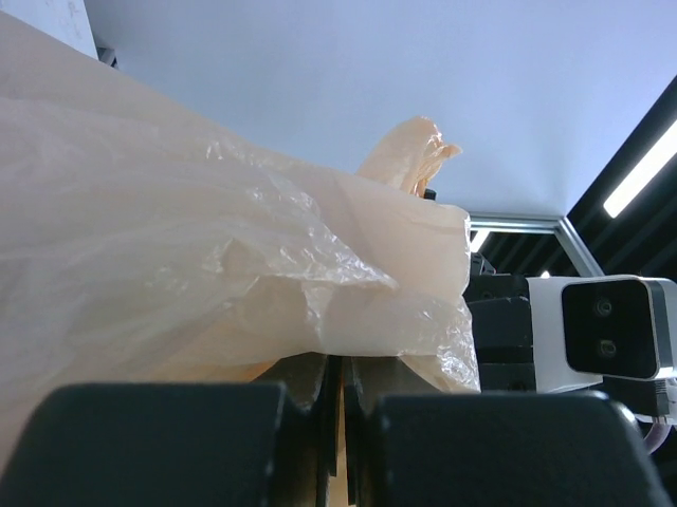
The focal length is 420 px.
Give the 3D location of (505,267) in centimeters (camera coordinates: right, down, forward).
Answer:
(105.4, 8.3, 271.5)

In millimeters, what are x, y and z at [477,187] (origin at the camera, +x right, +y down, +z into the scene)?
(284, -145, 882)

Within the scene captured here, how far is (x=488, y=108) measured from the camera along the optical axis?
73.2 centimetres

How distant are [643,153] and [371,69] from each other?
1.846 meters

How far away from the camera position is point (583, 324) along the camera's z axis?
0.193 metres

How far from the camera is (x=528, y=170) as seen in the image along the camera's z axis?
85.9 cm

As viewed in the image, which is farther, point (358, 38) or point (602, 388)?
point (358, 38)

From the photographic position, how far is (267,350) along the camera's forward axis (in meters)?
0.104

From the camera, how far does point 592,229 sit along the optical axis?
2.140 meters

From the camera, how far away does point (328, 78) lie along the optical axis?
2.164ft

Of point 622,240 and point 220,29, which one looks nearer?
point 220,29

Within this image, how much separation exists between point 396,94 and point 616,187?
6.035 ft

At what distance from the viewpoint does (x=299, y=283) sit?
0.107 m

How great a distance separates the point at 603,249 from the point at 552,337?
2.227 metres

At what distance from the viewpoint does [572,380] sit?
0.644ft

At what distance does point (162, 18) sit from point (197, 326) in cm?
60.8

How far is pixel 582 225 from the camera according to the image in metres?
2.209

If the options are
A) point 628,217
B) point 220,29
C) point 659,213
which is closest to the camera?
point 220,29

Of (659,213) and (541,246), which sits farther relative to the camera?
(541,246)

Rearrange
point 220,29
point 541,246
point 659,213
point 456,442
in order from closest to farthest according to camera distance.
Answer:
point 456,442
point 220,29
point 659,213
point 541,246

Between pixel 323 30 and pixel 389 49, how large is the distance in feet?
0.349

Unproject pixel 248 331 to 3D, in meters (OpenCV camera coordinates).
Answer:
(-0.025, 0.019, 0.106)

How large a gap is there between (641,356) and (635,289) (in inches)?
1.09
